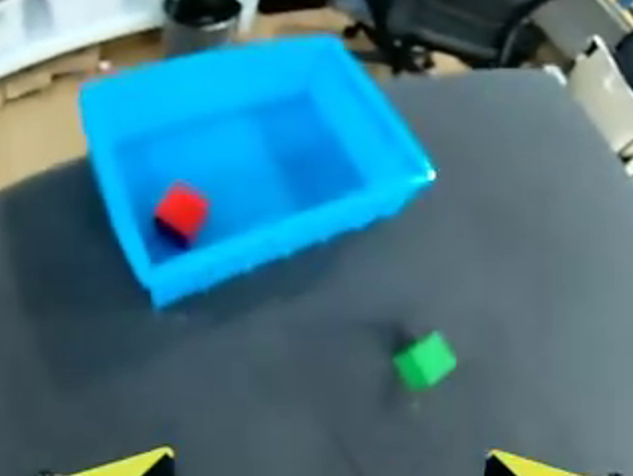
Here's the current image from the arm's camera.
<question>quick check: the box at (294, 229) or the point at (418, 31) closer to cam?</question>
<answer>box at (294, 229)</answer>
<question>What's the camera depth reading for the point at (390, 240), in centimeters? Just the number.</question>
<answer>36.7</answer>
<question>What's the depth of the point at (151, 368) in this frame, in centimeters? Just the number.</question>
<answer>26.1</answer>
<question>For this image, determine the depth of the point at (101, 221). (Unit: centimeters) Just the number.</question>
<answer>29.8</answer>
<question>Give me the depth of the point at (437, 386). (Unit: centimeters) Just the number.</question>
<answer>31.7</answer>
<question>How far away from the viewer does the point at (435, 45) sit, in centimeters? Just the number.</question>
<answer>122.5</answer>
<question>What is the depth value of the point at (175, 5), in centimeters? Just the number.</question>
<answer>115.5</answer>
